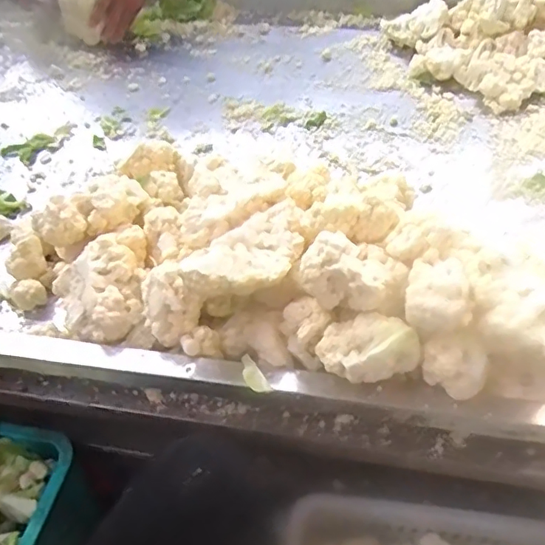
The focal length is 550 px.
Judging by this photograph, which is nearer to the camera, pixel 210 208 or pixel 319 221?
pixel 319 221

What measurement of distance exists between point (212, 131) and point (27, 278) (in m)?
0.430

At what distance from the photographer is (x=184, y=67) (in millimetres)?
1149

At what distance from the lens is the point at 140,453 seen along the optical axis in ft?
2.340

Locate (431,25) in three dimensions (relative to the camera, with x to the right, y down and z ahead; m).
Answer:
(0.324, -0.502, 1.128)

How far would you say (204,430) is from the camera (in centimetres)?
74.3

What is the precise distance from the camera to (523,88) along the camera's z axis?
39.75 inches

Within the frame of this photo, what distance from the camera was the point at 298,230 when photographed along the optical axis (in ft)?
1.929

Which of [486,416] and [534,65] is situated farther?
[534,65]

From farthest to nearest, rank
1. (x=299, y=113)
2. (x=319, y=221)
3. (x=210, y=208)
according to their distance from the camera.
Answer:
(x=299, y=113) > (x=210, y=208) > (x=319, y=221)

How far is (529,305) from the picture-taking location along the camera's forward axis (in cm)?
51.5

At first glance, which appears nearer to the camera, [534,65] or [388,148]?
[388,148]

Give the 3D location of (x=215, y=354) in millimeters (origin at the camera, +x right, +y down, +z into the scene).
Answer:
(-60, 85, 578)

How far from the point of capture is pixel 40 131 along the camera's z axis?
968 mm

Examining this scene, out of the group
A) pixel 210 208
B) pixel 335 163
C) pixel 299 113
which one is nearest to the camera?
pixel 210 208

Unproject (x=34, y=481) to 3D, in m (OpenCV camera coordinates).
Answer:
(-0.286, 0.251, 0.666)

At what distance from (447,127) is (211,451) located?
2.193 ft

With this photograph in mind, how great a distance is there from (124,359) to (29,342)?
0.111 m

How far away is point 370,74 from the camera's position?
1098 mm

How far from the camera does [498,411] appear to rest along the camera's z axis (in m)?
0.508

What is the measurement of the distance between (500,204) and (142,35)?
868 millimetres

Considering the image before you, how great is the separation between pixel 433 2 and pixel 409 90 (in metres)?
0.292

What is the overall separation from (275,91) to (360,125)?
0.620 ft
